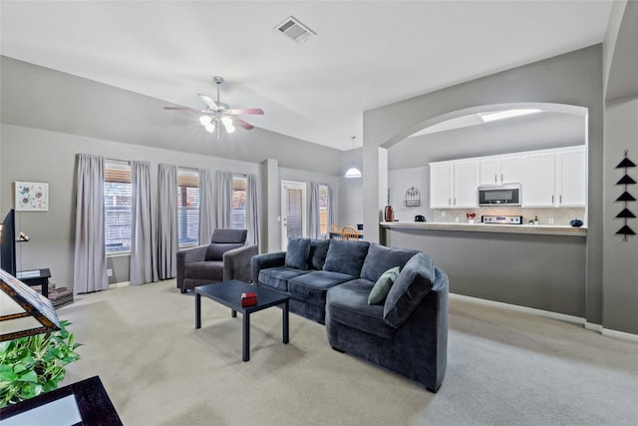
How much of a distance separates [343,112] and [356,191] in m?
3.83

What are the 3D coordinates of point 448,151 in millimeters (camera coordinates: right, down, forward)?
(2877, -1377, 6316)

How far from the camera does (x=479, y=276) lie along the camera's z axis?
152 inches

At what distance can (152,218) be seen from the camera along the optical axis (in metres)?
5.03

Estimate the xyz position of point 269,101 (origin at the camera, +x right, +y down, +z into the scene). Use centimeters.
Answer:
(-77, -174, 443)

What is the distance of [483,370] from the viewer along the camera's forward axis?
231 centimetres

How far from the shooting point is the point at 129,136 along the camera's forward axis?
4.62 meters

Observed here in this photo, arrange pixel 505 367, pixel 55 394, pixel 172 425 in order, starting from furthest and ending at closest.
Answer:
pixel 505 367
pixel 172 425
pixel 55 394

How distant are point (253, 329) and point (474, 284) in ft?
9.80

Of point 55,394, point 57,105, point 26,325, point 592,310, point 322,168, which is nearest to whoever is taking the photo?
point 26,325

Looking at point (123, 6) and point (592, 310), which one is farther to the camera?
point (592, 310)

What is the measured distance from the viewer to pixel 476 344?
8.98 ft

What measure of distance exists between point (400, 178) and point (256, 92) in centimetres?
437

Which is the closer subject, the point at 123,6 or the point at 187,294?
the point at 123,6

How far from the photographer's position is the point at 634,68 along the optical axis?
2486 mm

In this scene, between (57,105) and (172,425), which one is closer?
(172,425)

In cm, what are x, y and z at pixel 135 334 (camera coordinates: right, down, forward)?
(-192, 127, 296)

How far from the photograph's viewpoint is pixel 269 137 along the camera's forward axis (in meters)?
6.12

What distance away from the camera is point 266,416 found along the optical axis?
182cm

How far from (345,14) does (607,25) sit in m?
2.49

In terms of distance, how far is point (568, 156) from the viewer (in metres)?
4.90

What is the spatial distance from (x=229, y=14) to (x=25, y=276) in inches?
150

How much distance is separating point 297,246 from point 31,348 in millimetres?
3165
